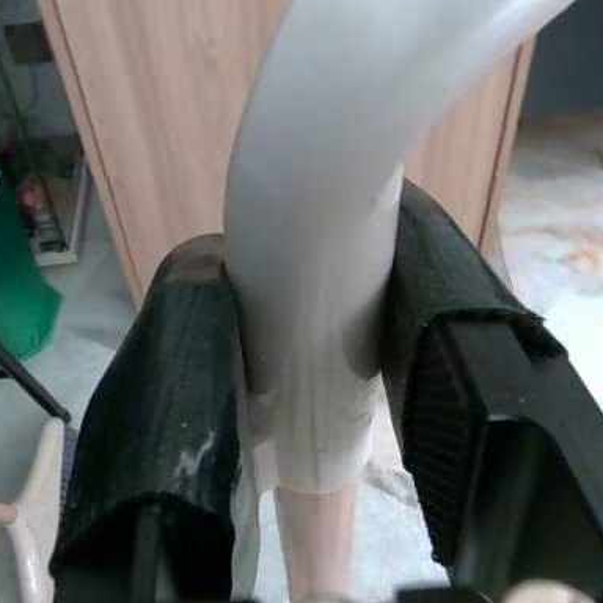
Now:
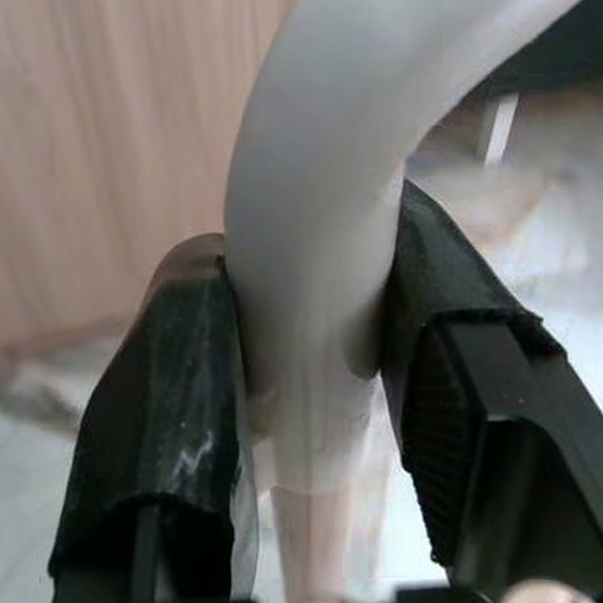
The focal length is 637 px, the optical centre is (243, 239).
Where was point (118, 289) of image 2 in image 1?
hidden
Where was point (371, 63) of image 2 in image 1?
moved
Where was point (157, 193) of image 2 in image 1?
hidden
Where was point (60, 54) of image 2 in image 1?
[242, 33]
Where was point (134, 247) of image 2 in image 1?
hidden
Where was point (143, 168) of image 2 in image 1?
hidden
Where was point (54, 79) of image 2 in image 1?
[233, 55]
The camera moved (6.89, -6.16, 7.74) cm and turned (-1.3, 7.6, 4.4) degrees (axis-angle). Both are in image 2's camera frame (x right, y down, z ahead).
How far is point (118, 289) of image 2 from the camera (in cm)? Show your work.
Same point in image 1: hidden, so can't triangulate
Depth ≈ 88.6 cm
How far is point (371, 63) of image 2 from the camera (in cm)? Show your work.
Same point in image 1: it moved, so can't triangulate
Depth ≈ 6.8 cm
